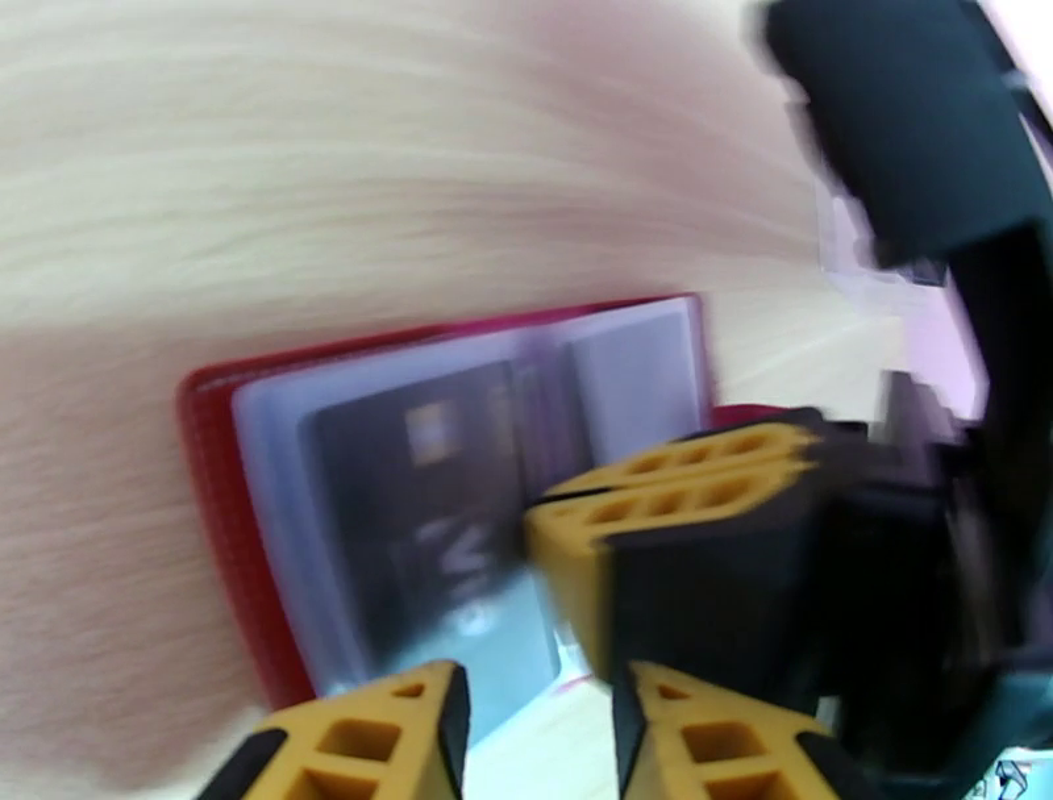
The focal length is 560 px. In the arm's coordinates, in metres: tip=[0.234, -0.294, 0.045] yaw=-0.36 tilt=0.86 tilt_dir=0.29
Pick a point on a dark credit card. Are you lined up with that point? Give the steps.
Dark credit card: at (408, 526)
Going straight down, the gripper lands at: (455, 639)
Gap right in the picture: about -0.010 m
Gap up in the picture: about 0.027 m
Picture right, in the arm's axes = (cos(yaw), sin(yaw)) = (cos(-0.36), sin(-0.36)) = (0.936, -0.352)
Picture up, in the arm's axes = (-sin(yaw), cos(yaw)) = (0.352, 0.936)
Move = gap right * picture right + gap up * picture up = -0.010 * (0.936, -0.352) + 0.027 * (0.352, 0.936) = (0.000, 0.029) m
New position = tip + move = (0.234, -0.294) + (0.000, 0.029) = (0.234, -0.265) m
Distance to move = sqrt(0.000^2 + 0.029^2) = 0.029 m
Lined up (within 0.02 m)? 0.029 >= 0.02, so no
